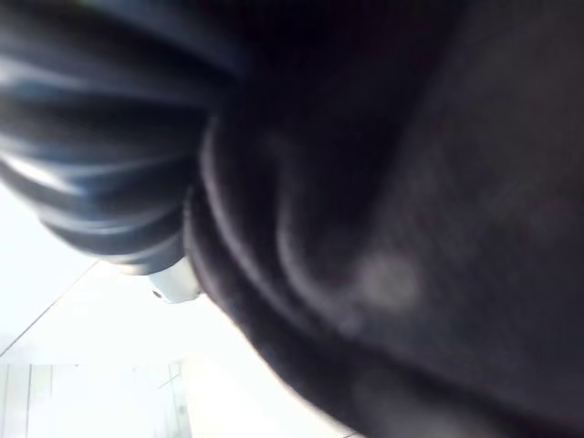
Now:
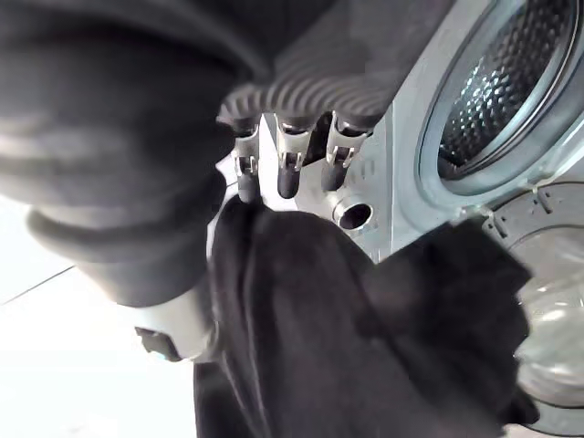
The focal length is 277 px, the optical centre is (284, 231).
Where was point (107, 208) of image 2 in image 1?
moved
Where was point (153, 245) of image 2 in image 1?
on the gripper
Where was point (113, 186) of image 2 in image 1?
moved
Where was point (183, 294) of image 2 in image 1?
on the gripper
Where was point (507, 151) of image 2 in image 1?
out of view
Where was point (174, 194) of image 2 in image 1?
on the gripper
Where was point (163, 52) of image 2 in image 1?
on the gripper
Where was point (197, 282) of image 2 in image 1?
on the gripper
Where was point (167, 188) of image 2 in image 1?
on the gripper
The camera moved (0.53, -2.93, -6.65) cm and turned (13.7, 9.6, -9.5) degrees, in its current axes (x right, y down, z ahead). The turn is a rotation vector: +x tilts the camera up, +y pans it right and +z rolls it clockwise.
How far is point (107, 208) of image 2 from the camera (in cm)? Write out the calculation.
Same point in image 1: it moved, so can't triangulate
Estimated depth ≈ 4.9 cm
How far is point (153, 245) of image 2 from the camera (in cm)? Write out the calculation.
Same point in image 1: it moves with the camera, so can't triangulate
Estimated depth ≈ 5.8 cm
